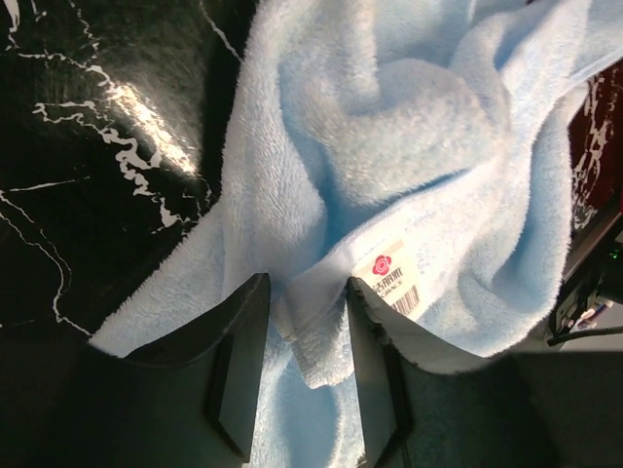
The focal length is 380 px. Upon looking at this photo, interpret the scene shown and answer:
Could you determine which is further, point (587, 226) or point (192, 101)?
point (587, 226)

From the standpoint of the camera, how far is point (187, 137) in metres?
0.14

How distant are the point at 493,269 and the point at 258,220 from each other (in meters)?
0.17

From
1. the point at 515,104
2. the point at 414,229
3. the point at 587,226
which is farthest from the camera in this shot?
the point at 587,226

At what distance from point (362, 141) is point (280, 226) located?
0.04 metres

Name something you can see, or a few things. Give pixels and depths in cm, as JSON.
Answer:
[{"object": "towel", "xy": [389, 127], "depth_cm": 13.6}, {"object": "white label", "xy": [394, 278], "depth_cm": 15.5}]

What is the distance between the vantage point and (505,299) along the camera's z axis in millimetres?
236

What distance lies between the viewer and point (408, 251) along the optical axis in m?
0.16

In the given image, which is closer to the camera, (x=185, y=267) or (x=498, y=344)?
(x=185, y=267)

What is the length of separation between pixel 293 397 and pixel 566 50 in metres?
0.22

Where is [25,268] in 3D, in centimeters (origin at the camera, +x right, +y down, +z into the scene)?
(-9.5, 1.0, 12.5)

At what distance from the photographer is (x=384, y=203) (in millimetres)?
144

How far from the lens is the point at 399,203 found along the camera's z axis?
0.473 feet

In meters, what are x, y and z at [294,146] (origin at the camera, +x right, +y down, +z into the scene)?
(-0.007, -0.032, 0.134)

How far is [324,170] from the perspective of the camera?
0.14 meters

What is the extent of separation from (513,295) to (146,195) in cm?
21.8

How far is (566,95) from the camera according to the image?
24.3cm

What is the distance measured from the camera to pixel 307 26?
0.14m
